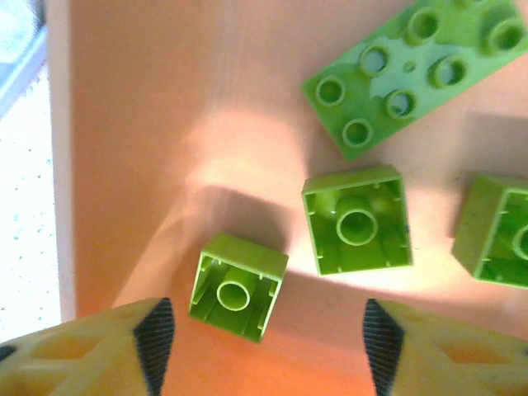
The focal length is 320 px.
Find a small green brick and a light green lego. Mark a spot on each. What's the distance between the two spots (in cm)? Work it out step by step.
Small green brick: pixel (437, 49), depth: about 9.8 cm
Light green lego: pixel (241, 272), depth: about 12.5 cm
Offset across the image: about 9.7 cm
Depth offset = 12.5 - 9.8 = 2.7 cm
Distance = sqrt(offset across the image^2 + depth offset^2) = sqrt(9.7^2 + 2.7^2) = 10.1 cm
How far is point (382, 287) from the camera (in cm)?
13.4
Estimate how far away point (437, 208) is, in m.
0.121
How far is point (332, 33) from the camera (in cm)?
11.1
